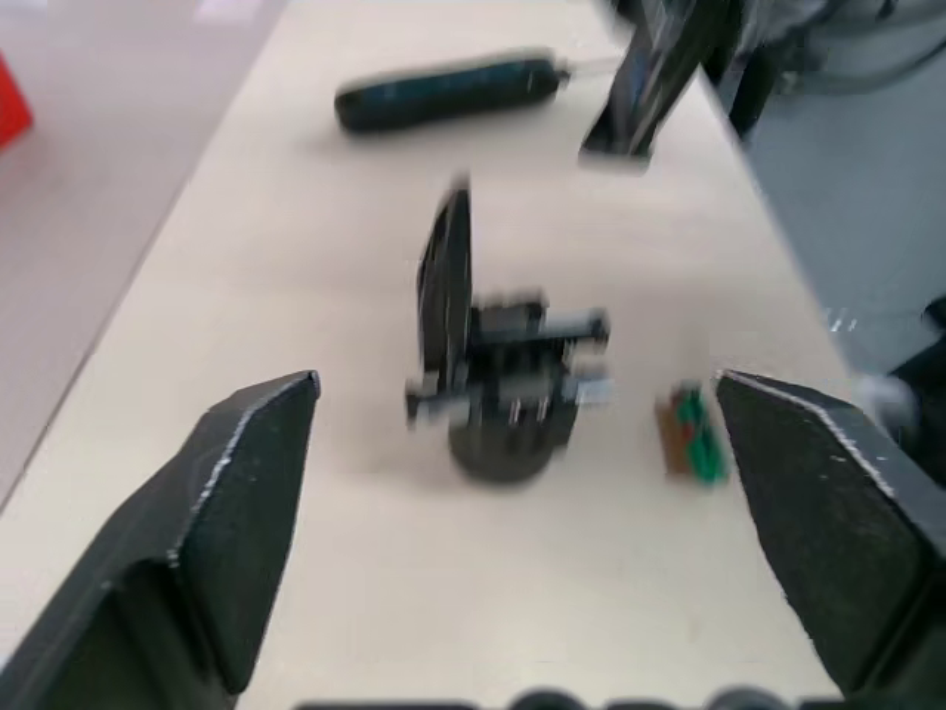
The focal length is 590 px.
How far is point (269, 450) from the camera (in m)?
0.078
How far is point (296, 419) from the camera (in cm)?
8.8
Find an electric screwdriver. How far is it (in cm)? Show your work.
Position in the image: (445, 92)
Endpoints: (448, 66), (456, 117)
Span in the image = sqrt((456 - 448)^2 + (117 - 66)^2) = 52 px
Physical span ≈ 3.6 cm
Depth = focal length * physical span / span in the image = 590 * 3.6 / 52 = 40.8 cm
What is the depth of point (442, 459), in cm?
26.0
